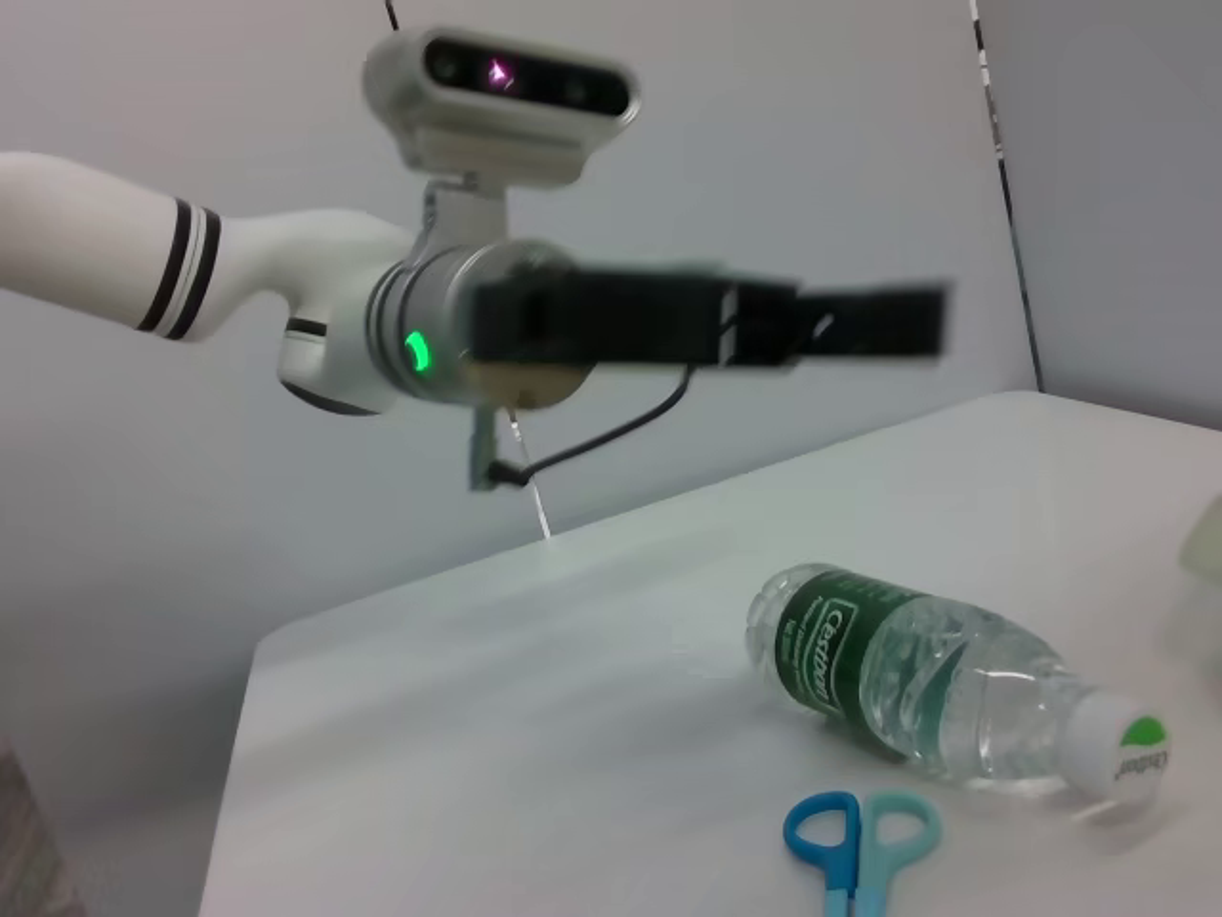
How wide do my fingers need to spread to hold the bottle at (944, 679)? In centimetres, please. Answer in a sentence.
To grasp the bottle at (944, 679), the gripper must open about 6 cm.
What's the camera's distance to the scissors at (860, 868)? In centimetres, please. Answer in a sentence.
Seen from the camera, the scissors at (860, 868) lies at a depth of 38 cm.
